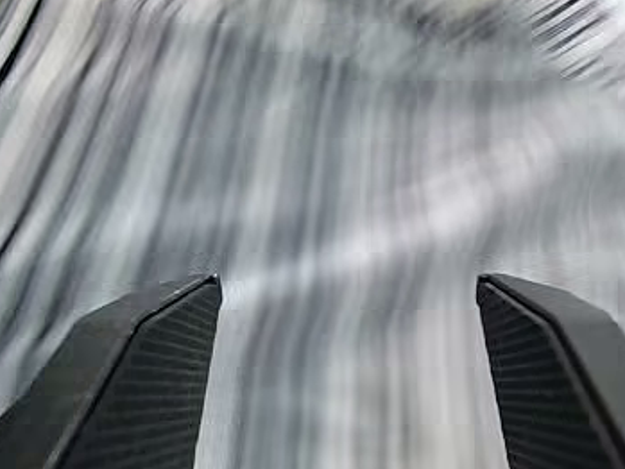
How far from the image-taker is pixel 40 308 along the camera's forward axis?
15.2 cm

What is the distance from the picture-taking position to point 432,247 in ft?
0.670

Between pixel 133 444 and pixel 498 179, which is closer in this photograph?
pixel 133 444

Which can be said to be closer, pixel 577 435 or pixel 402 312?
pixel 577 435

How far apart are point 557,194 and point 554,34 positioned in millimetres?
116

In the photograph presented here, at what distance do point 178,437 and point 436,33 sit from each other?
23.9cm

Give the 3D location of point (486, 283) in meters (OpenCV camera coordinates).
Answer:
(0.031, 0.009, 0.094)

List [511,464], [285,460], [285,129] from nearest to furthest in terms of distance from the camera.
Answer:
1. [511,464]
2. [285,460]
3. [285,129]

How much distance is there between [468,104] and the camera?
0.250m

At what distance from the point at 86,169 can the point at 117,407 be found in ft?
0.412

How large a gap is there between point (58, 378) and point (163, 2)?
0.186m

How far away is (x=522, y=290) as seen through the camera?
0.269 feet

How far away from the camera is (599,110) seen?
285 mm

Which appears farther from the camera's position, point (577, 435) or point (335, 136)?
point (335, 136)

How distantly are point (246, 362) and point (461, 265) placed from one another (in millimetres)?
91

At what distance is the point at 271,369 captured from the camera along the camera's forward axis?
0.165 m

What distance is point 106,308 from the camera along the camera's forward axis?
0.266 ft

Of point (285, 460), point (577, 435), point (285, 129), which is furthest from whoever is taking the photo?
point (285, 129)

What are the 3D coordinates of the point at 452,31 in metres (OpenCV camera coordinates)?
(0.071, -0.102, 0.273)

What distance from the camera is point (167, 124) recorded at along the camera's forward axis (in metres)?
0.192

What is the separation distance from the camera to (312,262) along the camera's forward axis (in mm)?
185

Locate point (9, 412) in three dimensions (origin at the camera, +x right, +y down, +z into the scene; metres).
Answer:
(-0.034, 0.020, 0.063)

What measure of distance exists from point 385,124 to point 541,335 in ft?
0.549
